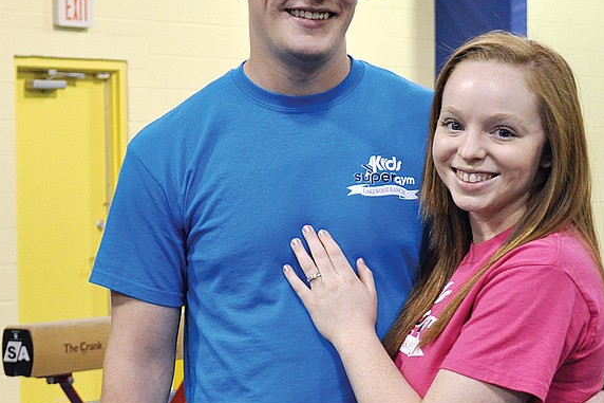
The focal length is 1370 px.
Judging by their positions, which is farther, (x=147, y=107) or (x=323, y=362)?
(x=147, y=107)

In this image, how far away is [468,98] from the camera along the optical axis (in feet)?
6.13

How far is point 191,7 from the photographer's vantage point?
9.05 metres

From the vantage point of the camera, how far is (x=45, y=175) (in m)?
8.46

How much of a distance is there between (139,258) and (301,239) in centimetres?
24

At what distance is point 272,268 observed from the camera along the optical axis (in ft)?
6.43

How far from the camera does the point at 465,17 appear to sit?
10444mm

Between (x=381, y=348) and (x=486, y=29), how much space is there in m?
8.43

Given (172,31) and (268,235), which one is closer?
(268,235)

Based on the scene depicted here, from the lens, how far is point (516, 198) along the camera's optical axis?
1892 millimetres

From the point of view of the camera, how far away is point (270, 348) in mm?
1946

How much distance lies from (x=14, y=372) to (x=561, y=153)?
9.88 feet

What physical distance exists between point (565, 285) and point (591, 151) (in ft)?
33.0

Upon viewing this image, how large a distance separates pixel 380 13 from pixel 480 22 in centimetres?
79

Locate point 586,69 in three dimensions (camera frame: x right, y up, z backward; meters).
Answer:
(2.43, 1.13, -11.69)

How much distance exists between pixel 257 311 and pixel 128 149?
31 centimetres

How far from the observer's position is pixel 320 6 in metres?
1.96

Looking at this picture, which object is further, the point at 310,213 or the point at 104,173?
the point at 104,173

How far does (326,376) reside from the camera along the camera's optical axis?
1930 millimetres

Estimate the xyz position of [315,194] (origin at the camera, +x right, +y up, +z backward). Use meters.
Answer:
(0.02, 0.01, -1.97)

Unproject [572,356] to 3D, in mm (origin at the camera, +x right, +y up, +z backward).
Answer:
(364, -208, -1824)
